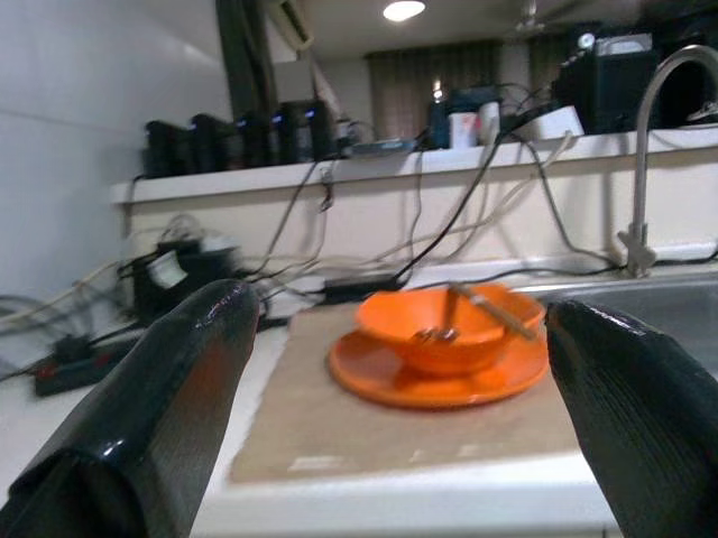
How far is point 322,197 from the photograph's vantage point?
33.16 inches

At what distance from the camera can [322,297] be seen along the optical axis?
2.717 feet

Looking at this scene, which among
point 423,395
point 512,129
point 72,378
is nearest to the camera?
point 423,395

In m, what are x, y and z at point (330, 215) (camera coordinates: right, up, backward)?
(-0.056, 0.112, -0.849)

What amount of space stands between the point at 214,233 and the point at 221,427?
837 mm

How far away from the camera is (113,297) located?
0.78 metres

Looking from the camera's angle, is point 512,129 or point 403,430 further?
point 512,129

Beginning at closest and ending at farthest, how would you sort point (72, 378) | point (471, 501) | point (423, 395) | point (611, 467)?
point (611, 467), point (471, 501), point (423, 395), point (72, 378)

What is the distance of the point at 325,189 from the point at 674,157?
61.4 centimetres

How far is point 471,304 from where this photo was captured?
0.54 metres

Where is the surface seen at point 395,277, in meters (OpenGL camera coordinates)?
(0.064, -0.004, -0.816)

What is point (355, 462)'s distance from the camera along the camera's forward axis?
1.074ft

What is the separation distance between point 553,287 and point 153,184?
73.5 cm

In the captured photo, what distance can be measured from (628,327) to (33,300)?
0.75 m

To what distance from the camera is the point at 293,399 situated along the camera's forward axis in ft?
1.43

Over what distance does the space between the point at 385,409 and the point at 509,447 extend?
0.367 ft

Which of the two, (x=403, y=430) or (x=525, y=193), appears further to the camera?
(x=525, y=193)

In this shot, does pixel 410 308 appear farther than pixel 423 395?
Yes

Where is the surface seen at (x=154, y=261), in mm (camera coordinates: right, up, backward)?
(-329, 22, -720)

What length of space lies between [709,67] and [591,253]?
33.0cm

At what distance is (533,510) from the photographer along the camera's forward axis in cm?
30.7

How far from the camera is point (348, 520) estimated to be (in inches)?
12.72

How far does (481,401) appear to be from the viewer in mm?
382
